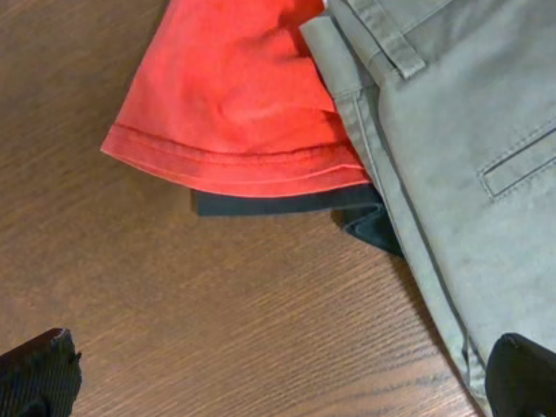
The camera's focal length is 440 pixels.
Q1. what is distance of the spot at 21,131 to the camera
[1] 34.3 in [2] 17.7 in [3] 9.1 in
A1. 3

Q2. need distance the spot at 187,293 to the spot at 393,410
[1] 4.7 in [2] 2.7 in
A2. 1

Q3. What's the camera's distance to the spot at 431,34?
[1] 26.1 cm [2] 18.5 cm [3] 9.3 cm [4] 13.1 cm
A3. 2

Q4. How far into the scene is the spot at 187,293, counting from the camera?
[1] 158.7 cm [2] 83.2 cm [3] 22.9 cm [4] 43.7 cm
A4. 3

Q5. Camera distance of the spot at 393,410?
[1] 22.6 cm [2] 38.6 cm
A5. 1

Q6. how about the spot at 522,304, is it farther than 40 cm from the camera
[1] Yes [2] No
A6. 2

